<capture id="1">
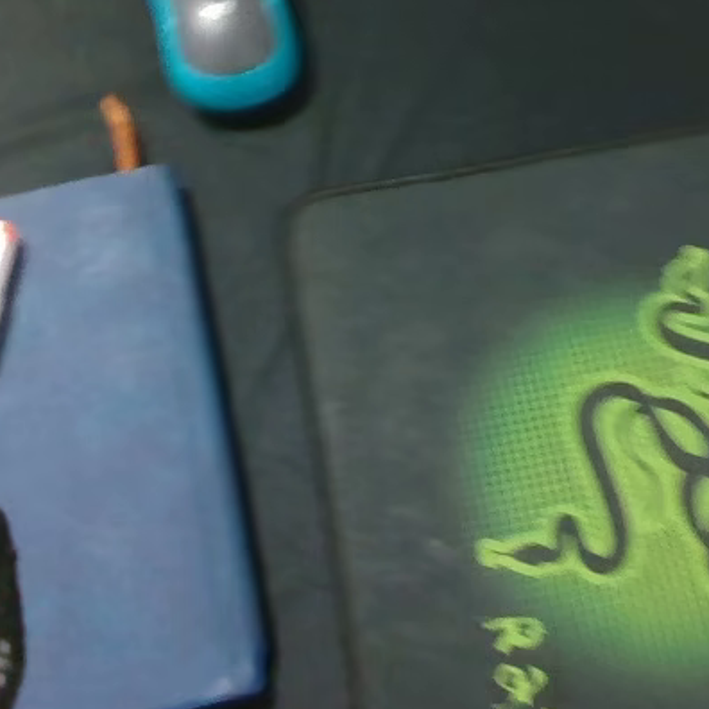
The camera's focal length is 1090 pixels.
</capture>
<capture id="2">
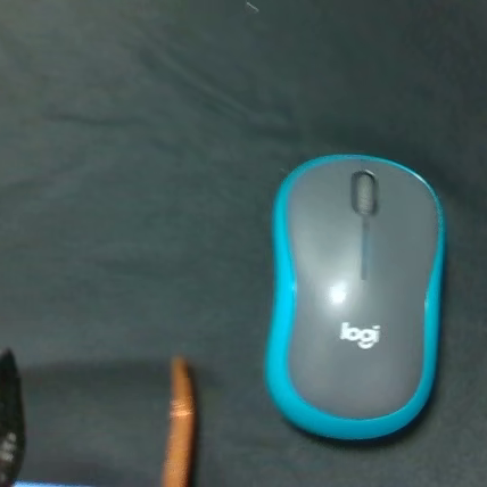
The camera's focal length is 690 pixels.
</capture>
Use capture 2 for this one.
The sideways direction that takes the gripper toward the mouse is right.
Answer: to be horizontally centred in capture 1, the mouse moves right.
